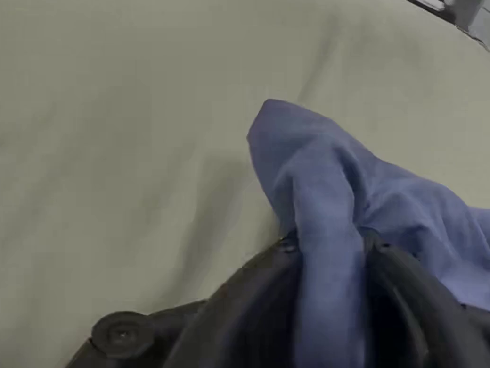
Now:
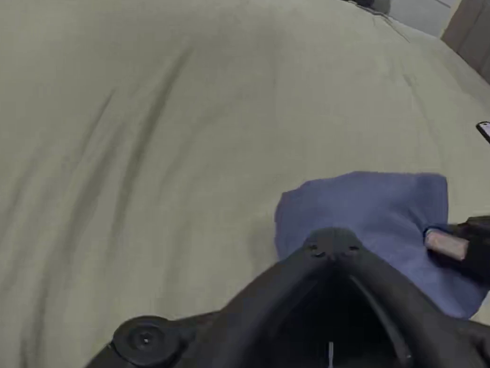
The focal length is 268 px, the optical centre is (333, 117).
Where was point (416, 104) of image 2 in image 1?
out of view
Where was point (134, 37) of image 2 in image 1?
[283, 18]
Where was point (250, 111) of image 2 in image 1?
[421, 117]
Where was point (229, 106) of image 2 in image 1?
[402, 108]
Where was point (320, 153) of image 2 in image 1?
[482, 168]
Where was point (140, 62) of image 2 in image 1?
[300, 44]
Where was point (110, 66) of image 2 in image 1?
[268, 41]
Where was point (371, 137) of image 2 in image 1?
out of view
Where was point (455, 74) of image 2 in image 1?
out of view
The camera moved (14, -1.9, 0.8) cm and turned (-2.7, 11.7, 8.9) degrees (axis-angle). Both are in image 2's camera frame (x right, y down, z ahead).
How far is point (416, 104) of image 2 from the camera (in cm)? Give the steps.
Same point in image 1: out of view, so can't triangulate
Depth ~ 54.2 cm
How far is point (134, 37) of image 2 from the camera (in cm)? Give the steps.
Same point in image 1: (283, 18)
Lens distortion: too large to triangulate
Depth ~ 32.8 cm
